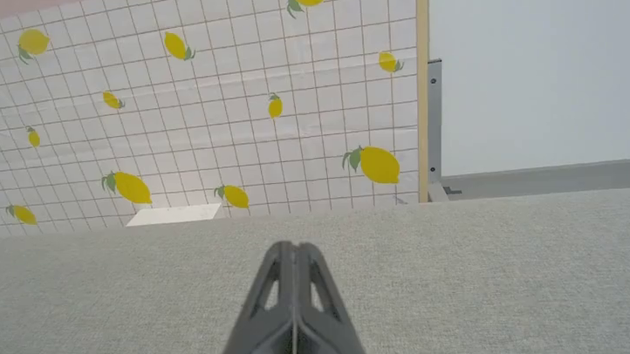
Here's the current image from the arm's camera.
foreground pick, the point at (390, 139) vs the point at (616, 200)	the point at (616, 200)
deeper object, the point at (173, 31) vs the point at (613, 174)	the point at (613, 174)
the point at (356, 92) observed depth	31.3 inches
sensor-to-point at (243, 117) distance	32.8 inches
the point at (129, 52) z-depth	31.5 inches
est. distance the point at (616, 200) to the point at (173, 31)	27.8 inches
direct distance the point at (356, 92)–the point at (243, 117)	8.6 inches
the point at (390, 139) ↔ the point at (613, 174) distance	20.6 inches
